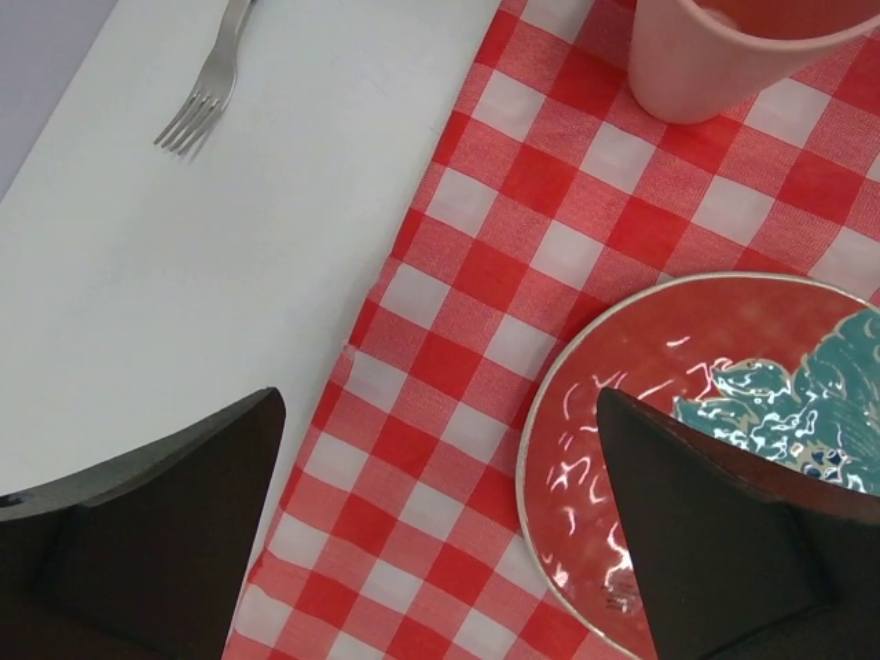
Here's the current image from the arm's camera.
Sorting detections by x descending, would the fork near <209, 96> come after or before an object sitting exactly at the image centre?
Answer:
after
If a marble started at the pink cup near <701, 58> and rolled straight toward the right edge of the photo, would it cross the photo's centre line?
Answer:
no
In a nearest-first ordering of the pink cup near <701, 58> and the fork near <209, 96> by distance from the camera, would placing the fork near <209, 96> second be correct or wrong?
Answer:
correct
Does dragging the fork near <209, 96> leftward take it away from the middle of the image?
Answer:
yes
